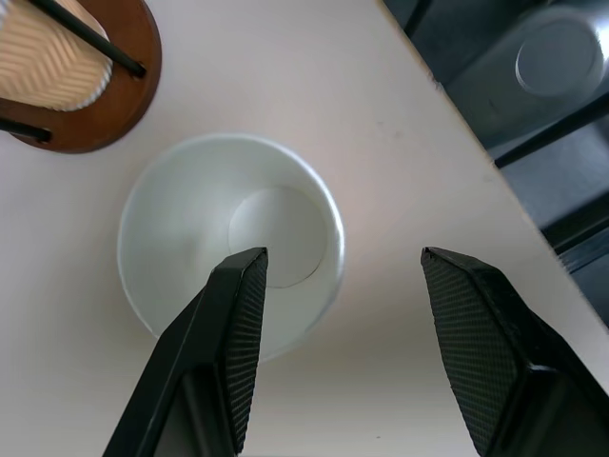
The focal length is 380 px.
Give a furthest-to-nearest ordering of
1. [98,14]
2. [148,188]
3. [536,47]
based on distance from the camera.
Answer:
[536,47] > [98,14] > [148,188]

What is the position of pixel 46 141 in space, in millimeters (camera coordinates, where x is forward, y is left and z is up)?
(212, 148, 51)

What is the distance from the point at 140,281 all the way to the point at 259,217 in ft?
0.255

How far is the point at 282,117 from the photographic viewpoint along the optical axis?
213 millimetres

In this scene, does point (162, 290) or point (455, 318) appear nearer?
point (455, 318)

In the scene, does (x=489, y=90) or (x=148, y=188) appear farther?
(x=489, y=90)

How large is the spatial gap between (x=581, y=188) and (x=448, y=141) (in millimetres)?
965

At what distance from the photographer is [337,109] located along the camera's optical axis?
0.693 ft

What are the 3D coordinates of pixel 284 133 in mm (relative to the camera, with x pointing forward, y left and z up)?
(213, 12, 55)

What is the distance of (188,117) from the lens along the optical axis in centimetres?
21.6

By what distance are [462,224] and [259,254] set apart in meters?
0.152

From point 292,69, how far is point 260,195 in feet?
0.251

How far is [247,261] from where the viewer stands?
86mm

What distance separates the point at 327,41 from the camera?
0.209 metres

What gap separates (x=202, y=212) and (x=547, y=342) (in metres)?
0.137

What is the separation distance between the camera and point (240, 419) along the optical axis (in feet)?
0.233

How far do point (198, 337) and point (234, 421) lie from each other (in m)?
0.017

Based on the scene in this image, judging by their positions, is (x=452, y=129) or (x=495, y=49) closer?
(x=452, y=129)

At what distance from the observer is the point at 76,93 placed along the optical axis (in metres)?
0.192

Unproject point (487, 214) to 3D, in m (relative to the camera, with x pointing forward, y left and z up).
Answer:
(0.211, -0.103, 0.009)

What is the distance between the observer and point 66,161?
8.72 inches

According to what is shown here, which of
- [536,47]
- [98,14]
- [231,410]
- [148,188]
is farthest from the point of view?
[536,47]

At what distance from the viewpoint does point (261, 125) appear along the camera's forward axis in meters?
0.214
